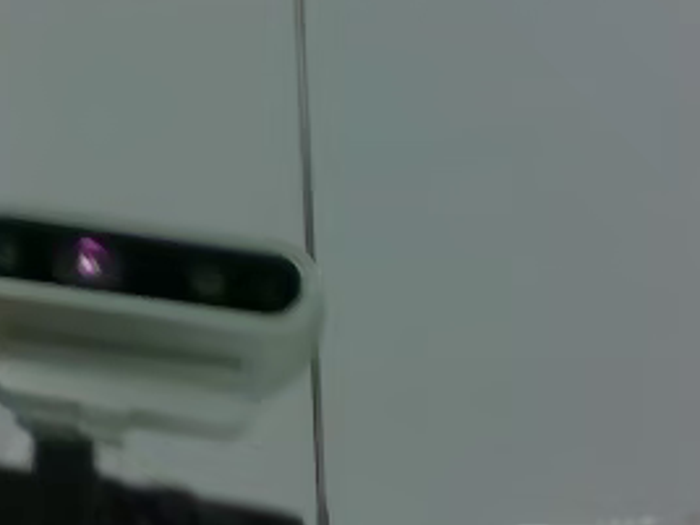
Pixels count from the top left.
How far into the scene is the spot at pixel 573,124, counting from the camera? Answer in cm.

81.0 centimetres.

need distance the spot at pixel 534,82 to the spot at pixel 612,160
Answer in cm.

5.6 centimetres.

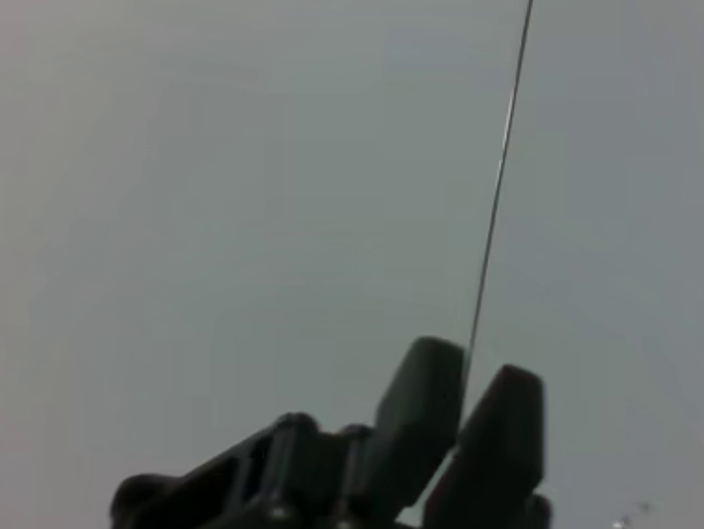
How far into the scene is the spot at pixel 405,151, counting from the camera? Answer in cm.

82.8 centimetres.

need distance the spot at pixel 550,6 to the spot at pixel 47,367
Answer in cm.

45.4 centimetres.

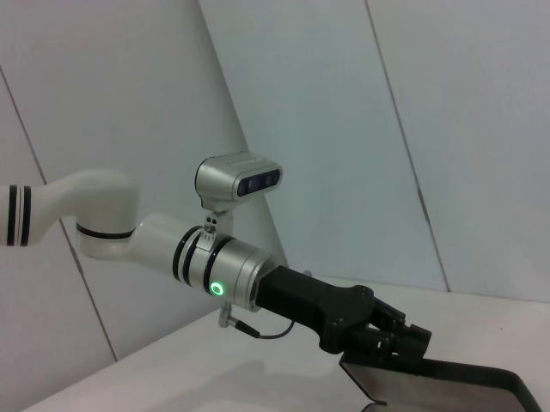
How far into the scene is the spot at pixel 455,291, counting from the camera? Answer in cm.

68.2 centimetres.

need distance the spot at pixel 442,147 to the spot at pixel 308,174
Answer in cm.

26.6 centimetres.

